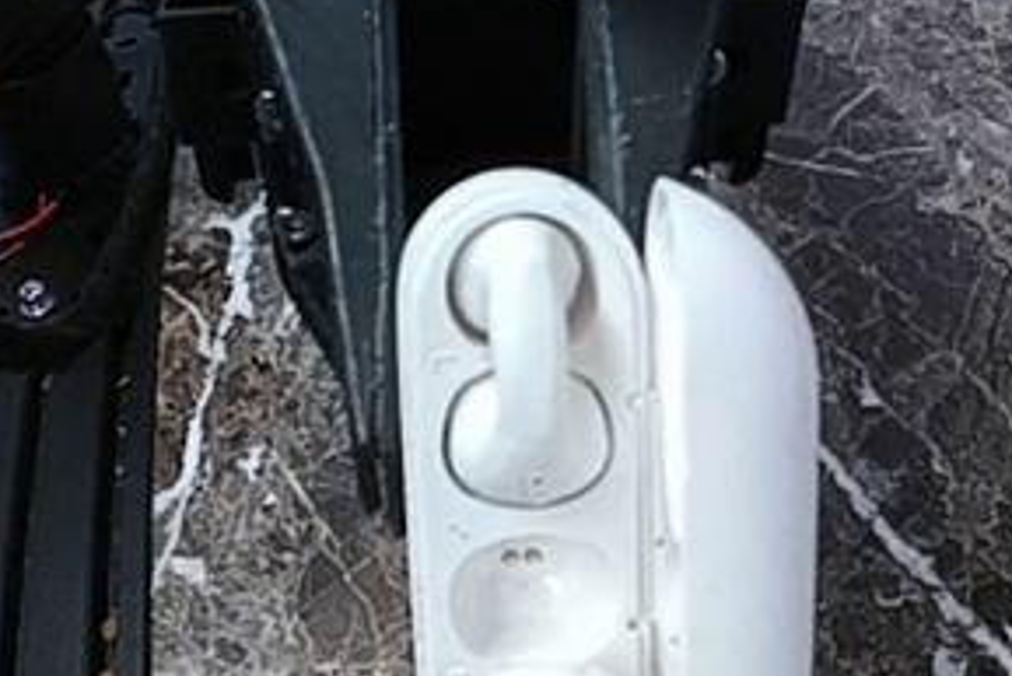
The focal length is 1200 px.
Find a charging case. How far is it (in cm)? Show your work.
Pixel: (607, 401)
Opposite edges: (407, 504), (817, 504)
Apparent size = 817 - 407 = 410 px
Actual size ≈ 3.9 cm
Depth = focal length × actual size / apparent size = 1200 × 3.9 / 410 = 11.4 cm
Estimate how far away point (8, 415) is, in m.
0.366
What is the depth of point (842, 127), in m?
0.453
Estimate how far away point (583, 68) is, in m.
0.153
